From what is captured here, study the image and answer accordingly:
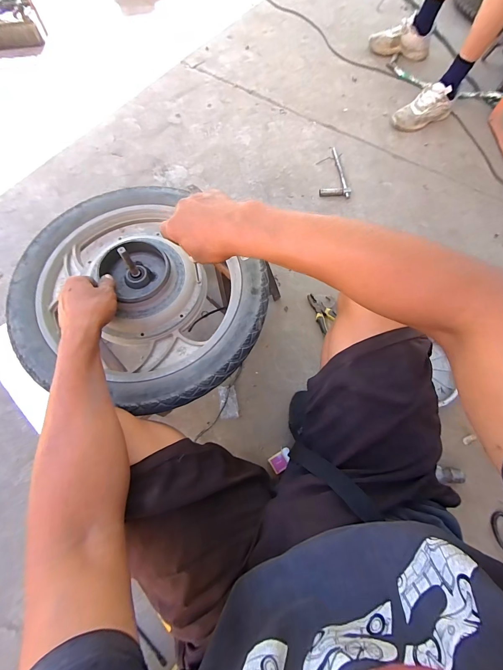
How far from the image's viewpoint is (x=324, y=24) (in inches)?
49.09

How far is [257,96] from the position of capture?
1.134 metres

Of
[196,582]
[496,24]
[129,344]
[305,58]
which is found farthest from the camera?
[305,58]

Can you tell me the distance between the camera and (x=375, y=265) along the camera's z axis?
264mm

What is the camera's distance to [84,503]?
28.6 cm

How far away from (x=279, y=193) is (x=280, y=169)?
0.095m

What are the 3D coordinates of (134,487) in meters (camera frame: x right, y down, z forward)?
(-0.141, 0.184, 0.347)

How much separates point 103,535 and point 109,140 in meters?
1.240

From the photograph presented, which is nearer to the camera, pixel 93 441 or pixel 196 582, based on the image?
pixel 93 441

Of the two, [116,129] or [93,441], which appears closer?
[93,441]

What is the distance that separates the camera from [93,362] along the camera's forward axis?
36.1 centimetres

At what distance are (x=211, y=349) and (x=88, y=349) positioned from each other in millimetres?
182

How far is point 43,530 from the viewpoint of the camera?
10.39 inches

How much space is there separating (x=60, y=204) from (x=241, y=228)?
0.966m

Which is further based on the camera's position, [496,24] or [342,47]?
[342,47]

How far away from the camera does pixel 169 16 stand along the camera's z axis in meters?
1.295

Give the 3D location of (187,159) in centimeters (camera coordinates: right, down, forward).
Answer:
(-22.7, -62.4, 102.6)

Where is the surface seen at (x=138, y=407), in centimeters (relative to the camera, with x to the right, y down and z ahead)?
(-17.1, 10.9, 43.4)

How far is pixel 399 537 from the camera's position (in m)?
0.267

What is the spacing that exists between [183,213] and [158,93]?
1.173 m

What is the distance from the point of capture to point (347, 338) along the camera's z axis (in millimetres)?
444

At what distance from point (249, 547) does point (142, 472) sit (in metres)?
0.181

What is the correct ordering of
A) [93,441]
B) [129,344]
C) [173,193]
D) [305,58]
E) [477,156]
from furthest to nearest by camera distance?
[305,58]
[477,156]
[173,193]
[129,344]
[93,441]
